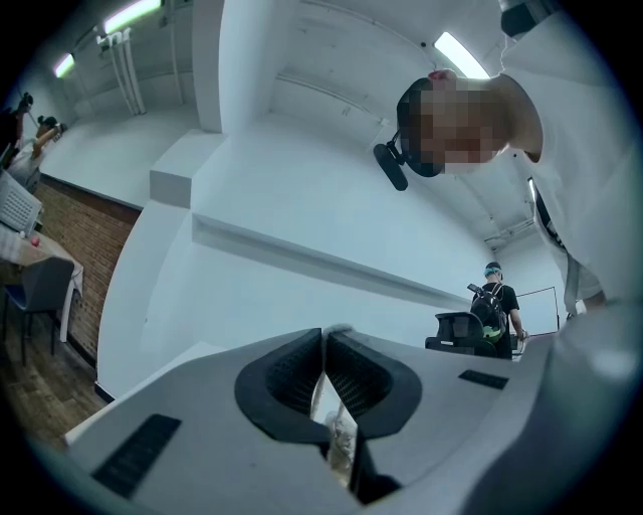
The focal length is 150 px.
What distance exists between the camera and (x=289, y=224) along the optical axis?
1.084m

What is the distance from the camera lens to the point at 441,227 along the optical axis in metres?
1.882

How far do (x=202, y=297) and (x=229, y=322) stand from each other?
0.835 ft

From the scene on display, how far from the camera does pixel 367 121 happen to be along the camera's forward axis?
1477 millimetres

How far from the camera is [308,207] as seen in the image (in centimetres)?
118.8

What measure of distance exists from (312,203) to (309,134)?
3.555 feet

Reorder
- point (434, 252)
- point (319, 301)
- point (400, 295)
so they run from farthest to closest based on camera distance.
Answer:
point (434, 252), point (400, 295), point (319, 301)

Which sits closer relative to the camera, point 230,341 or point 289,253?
point 230,341

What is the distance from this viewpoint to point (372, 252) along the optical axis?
4.125 ft

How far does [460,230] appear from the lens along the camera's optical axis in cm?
212.8

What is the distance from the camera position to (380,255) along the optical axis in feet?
4.193

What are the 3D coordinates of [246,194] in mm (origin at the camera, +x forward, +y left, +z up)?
(1043, 546, 451)

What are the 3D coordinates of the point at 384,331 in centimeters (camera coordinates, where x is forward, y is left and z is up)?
(122.4, -58.6, -69.4)

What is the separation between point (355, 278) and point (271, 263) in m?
0.708

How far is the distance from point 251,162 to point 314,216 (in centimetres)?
75.3

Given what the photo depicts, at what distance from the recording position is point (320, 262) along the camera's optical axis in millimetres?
1239

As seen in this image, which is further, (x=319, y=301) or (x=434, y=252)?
(x=434, y=252)

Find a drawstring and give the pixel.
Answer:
(341,436)
